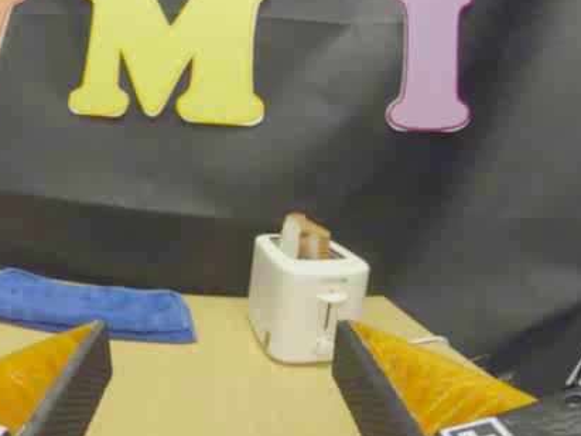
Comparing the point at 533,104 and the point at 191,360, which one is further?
the point at 533,104

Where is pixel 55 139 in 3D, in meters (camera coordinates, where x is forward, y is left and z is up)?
(0.755, 0.421, 0.155)

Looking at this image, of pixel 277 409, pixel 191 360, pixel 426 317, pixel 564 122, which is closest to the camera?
pixel 277 409

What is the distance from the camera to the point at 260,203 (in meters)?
0.79

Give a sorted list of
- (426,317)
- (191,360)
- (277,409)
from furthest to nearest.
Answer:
(426,317), (191,360), (277,409)

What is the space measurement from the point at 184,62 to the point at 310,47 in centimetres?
21.6

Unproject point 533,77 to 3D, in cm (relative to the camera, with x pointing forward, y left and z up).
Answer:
(68.3, -42.1, 24.9)

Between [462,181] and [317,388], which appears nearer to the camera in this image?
[317,388]

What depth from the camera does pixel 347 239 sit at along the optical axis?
0.81m

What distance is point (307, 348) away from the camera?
0.59 metres

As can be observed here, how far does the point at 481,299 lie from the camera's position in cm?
78.0

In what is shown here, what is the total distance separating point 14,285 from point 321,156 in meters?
0.58

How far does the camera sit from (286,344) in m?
0.59

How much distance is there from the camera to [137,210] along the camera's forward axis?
781 mm

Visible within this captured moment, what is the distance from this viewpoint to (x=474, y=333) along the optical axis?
2.598 ft

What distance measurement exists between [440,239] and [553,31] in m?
0.46

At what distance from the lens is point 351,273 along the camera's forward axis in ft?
1.86

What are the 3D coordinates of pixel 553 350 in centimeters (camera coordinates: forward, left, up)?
(74.9, -50.1, -29.4)

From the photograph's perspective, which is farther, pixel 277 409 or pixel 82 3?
pixel 82 3

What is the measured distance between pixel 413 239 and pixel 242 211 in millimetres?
306

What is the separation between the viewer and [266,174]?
770mm

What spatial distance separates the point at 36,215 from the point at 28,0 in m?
0.48

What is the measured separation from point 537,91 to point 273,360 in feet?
2.07
